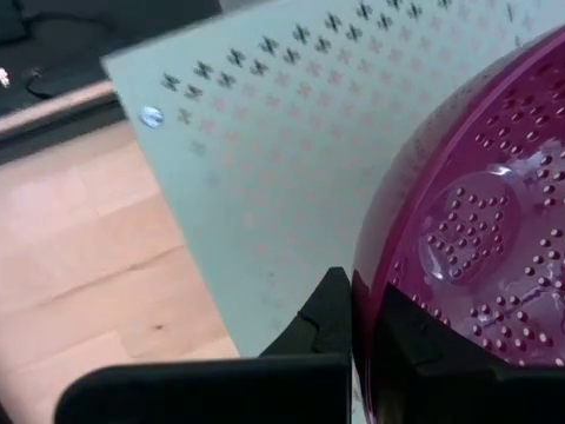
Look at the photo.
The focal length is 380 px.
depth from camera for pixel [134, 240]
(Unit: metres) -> 0.329 metres
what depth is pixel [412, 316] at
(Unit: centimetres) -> 7.2 centimetres
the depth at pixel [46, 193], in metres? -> 0.319 metres
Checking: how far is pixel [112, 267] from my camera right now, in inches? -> 13.0 inches
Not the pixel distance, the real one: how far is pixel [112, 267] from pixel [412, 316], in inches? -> 12.2 inches
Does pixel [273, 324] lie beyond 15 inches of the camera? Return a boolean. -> False
